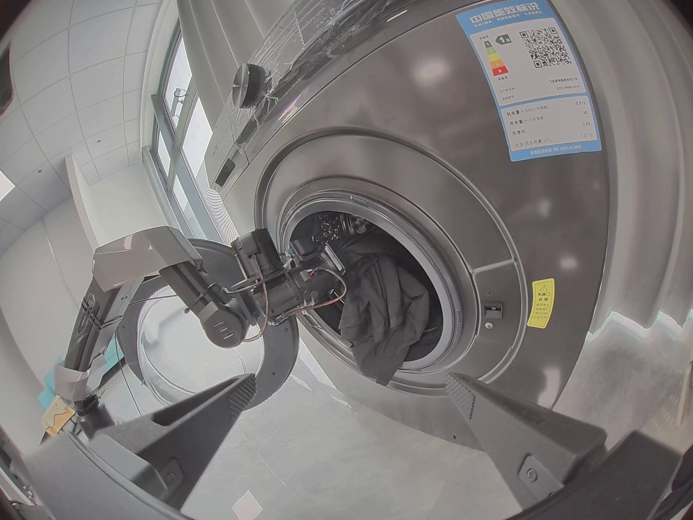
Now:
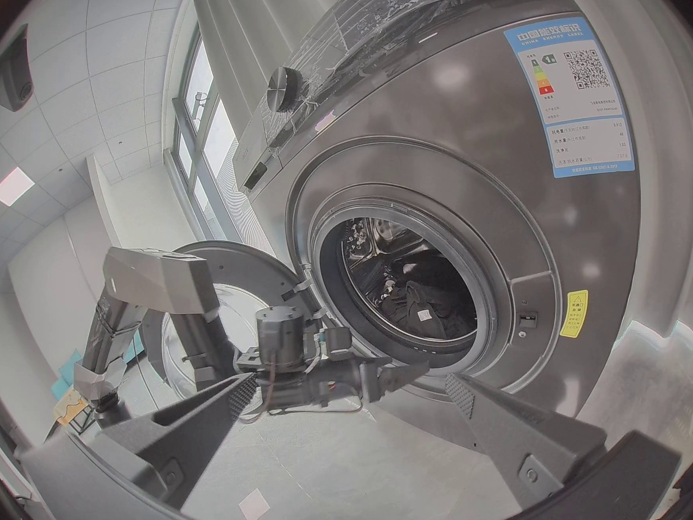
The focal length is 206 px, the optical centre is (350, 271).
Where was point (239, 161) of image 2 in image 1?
[210, 158]
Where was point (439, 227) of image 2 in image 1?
[398, 218]
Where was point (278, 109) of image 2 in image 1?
[242, 105]
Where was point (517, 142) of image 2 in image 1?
[471, 127]
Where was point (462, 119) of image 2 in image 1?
[415, 106]
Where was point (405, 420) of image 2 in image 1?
[386, 414]
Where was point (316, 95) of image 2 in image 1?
[276, 90]
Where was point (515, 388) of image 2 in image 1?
[488, 380]
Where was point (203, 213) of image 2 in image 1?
[182, 212]
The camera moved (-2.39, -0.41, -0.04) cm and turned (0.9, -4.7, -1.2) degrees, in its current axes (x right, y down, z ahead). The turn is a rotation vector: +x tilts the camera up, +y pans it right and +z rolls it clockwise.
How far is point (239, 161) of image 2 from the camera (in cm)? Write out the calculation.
Match in image 1: (210, 158)
Lens distortion: too large to triangulate
Depth by eye ≈ 37.2 cm
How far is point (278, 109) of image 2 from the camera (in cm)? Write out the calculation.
Match in image 1: (242, 105)
Lens distortion: too large to triangulate
Depth by eye ≈ 20.7 cm
